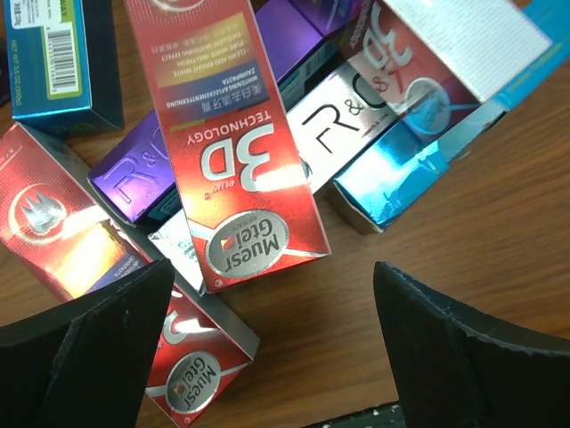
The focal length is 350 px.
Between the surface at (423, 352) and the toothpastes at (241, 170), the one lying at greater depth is the toothpastes at (241, 170).
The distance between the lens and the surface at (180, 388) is 192 mm.
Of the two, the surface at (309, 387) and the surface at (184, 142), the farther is the surface at (309, 387).
